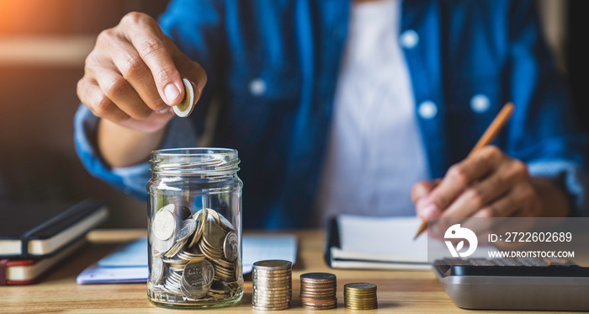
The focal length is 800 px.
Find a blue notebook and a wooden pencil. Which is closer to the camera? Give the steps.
Blue notebook: at (139, 270), depth ≈ 64.2 cm
Wooden pencil: at (484, 142), depth ≈ 75.6 cm
Depths: 64.2 < 75.6
Answer: blue notebook
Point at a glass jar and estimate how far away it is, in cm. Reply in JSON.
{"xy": [194, 227], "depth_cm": 54.7}
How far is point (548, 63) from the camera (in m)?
1.022
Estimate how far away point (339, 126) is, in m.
1.035
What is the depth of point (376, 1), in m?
1.044
